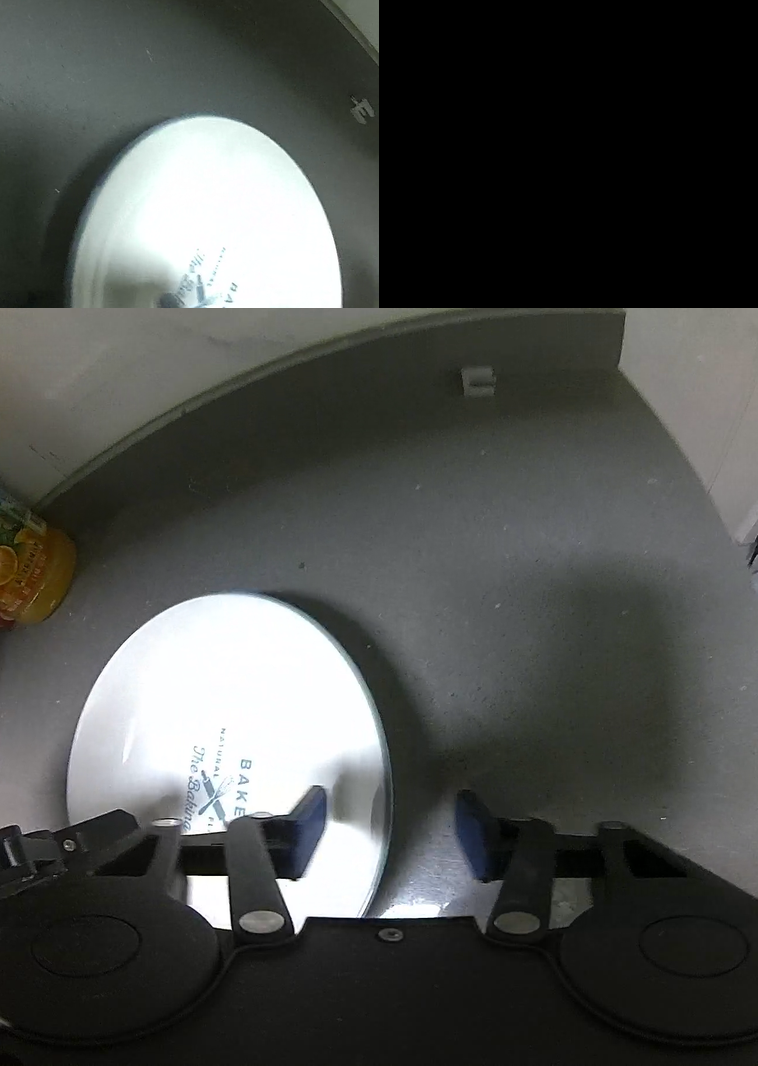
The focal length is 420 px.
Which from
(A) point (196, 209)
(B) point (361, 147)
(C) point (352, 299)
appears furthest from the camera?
(B) point (361, 147)

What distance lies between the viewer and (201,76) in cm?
24.1

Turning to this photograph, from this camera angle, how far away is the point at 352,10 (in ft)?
1.00

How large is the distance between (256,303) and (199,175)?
76mm

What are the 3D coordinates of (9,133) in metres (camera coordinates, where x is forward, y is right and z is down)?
(0.157, -0.072, -0.010)

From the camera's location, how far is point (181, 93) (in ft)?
0.74

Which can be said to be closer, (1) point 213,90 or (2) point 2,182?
(2) point 2,182

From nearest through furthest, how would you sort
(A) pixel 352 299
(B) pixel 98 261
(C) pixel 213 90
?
(B) pixel 98 261 < (C) pixel 213 90 < (A) pixel 352 299

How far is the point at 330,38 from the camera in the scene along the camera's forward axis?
12.51 inches

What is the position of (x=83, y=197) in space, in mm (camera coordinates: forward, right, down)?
(171, -45, 18)

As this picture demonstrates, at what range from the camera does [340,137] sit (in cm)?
33.5

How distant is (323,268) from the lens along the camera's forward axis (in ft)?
0.73

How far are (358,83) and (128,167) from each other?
0.904ft

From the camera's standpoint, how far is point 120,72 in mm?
203

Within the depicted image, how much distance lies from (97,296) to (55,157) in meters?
0.06

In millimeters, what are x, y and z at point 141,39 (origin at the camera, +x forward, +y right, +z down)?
(219, -24, -62)

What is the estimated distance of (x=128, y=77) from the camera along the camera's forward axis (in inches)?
8.11

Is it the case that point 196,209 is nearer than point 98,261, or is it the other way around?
point 98,261

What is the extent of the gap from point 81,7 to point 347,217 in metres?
0.24

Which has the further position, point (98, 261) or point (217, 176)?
point (217, 176)

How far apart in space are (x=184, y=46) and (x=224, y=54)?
34mm

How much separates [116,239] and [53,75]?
0.08 m

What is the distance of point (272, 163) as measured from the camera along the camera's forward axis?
0.21m
